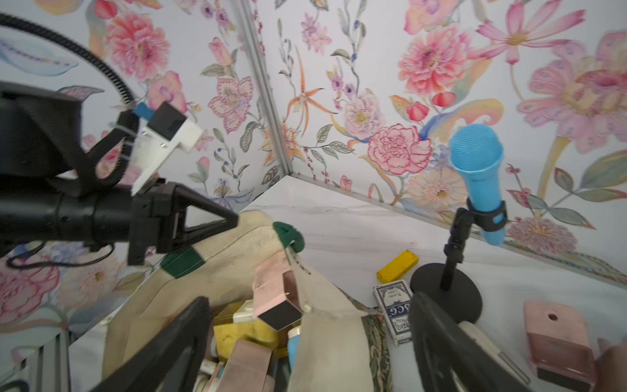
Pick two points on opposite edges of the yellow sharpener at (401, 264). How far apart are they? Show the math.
Real size ≈ 9.3 cm
Endpoints: (381, 281), (414, 254)
Size in the image = √((414 − 381)² + (281 − 254)²) = 43 px
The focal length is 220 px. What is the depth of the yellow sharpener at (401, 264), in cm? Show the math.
Distance = focal length × real size ÷ size in the image = 220 × 9.3 ÷ 43 = 47.6 cm
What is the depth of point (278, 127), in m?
0.795
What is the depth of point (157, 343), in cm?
6.6
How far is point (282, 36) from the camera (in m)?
0.598
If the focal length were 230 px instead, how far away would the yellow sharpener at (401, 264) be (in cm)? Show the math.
Distance = focal length × real size ÷ size in the image = 230 × 9.3 ÷ 43 = 49.7 cm
